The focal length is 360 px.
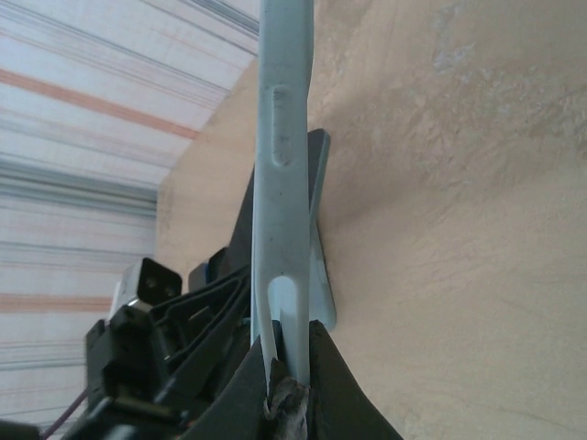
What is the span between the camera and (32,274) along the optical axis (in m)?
0.722

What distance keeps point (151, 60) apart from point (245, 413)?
0.571 metres

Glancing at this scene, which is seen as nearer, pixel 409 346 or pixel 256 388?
pixel 256 388

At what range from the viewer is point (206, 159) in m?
0.638

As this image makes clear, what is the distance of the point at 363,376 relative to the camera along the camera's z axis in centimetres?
28.2

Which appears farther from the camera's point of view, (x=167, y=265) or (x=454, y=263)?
(x=167, y=265)

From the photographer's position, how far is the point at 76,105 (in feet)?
1.968

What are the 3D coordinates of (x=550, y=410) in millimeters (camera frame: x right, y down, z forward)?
(132, 98, 183)

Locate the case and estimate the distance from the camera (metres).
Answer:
[283, 137], 0.082 metres

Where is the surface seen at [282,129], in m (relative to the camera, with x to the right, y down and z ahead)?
(-0.002, -0.020, 0.083)

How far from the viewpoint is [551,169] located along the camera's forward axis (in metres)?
0.198

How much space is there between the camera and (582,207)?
184 mm

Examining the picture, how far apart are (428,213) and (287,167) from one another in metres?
0.202

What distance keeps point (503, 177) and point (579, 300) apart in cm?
7.8

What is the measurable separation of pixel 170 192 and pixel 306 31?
0.754 metres

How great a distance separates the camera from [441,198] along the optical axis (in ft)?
0.824

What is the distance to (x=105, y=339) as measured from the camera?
0.662 feet

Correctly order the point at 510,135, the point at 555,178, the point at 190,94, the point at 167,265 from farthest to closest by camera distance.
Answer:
the point at 167,265
the point at 190,94
the point at 510,135
the point at 555,178
